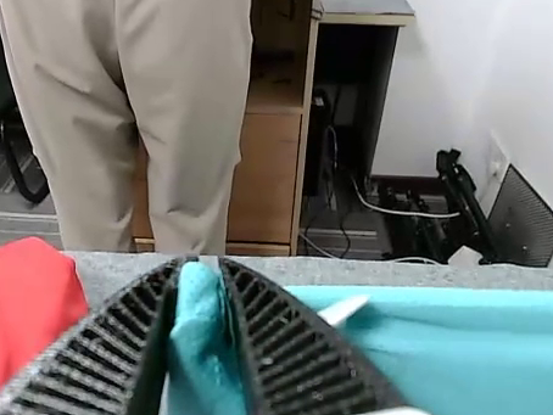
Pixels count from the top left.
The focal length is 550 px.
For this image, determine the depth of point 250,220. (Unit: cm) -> 119.9 cm.
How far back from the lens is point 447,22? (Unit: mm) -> The camera is 1373 mm from point 447,22.
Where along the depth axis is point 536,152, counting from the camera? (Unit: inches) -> 45.7 in or so.
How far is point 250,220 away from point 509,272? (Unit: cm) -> Approximately 65.0 cm.
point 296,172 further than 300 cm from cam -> no
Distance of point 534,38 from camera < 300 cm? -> yes
